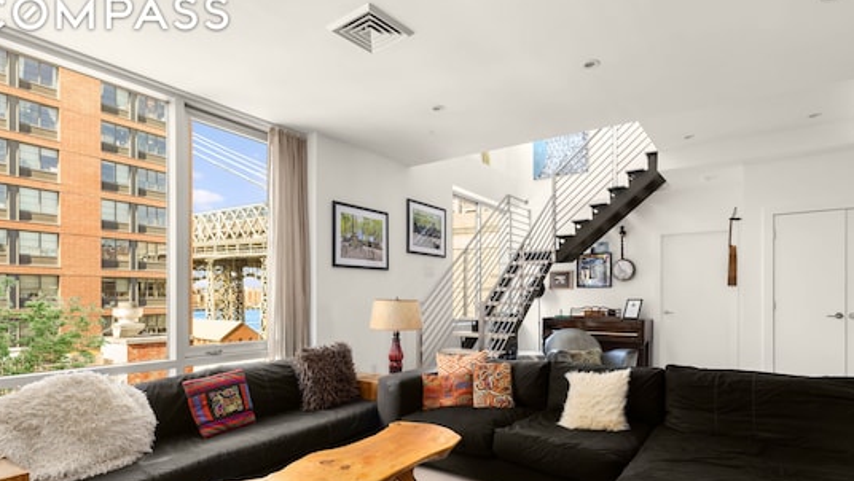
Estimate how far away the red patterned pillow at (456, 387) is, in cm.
349.8
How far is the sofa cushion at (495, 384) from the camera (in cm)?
343.6
